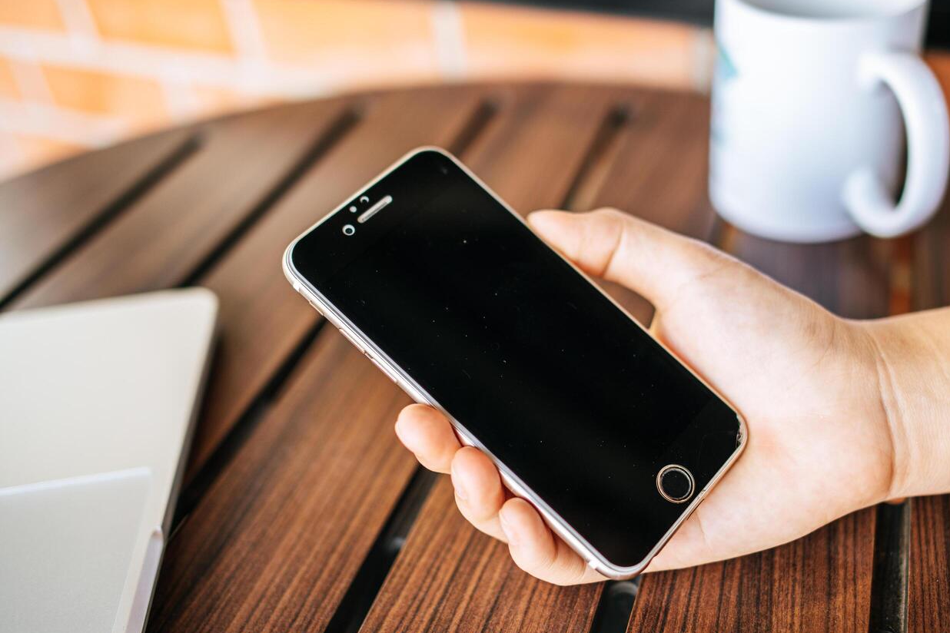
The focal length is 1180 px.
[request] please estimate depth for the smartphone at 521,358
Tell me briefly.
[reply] Looking through the camera, the smartphone at 521,358 is about 0.34 m away.
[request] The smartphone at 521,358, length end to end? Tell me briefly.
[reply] The length of the smartphone at 521,358 is about 0.14 m.
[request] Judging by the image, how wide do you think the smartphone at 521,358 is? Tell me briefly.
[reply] The smartphone at 521,358 measures 0.06 m across.
